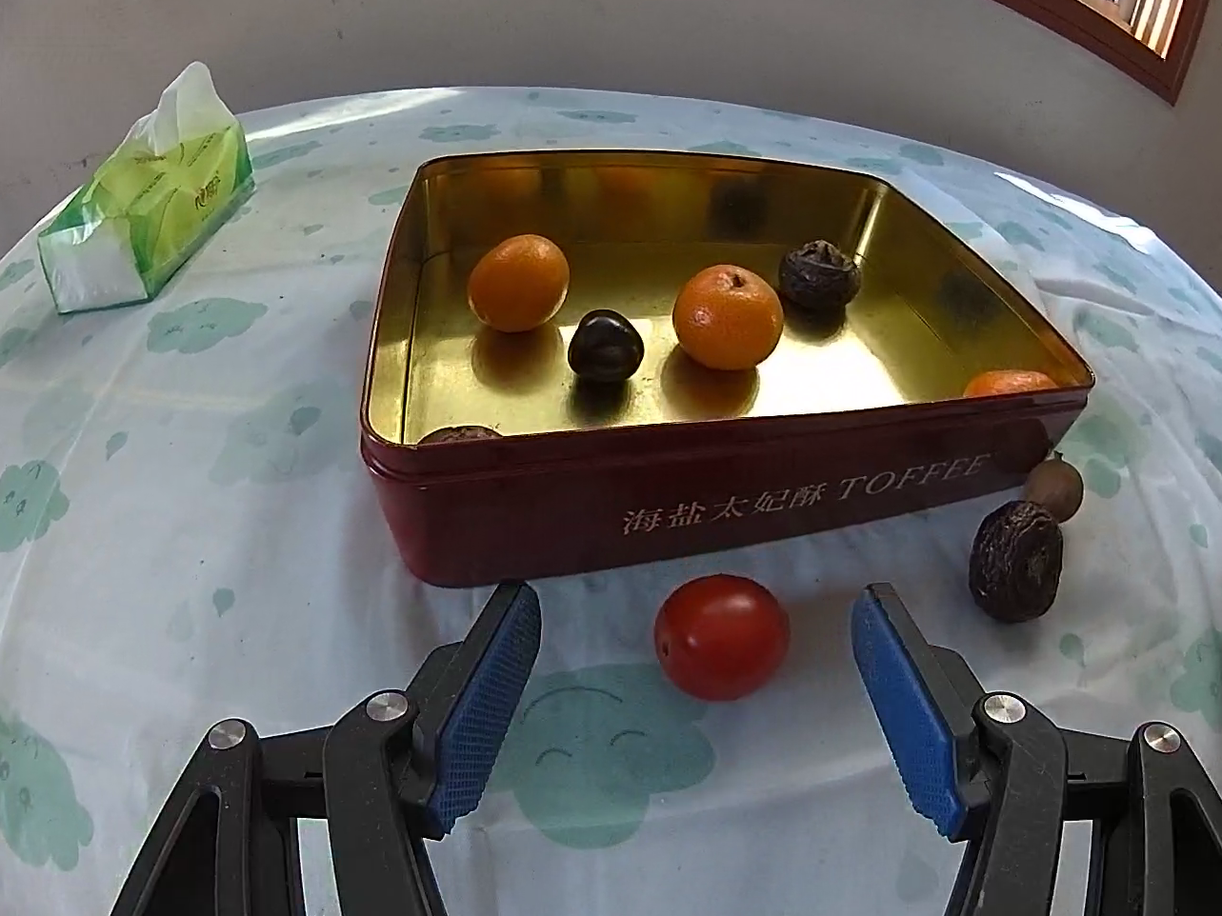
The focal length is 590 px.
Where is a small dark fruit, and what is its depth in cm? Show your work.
Position in the image: (604, 348)
Opposite edges: (573, 336), (642, 359)
Size in pixels = √((642 − 573)² + (359 − 336)²) = 73 px
Actual size ≈ 2.5 cm
Distance from the camera = focal length × actual size ÷ size in pixels = 590 × 2.5 ÷ 73 = 20.2 cm
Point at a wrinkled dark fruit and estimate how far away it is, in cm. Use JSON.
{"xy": [1016, 549], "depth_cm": 14.8}
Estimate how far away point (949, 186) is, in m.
0.48
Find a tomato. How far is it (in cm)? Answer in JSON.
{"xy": [720, 631], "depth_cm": 10.0}
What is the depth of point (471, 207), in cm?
23.4
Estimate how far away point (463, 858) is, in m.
0.09
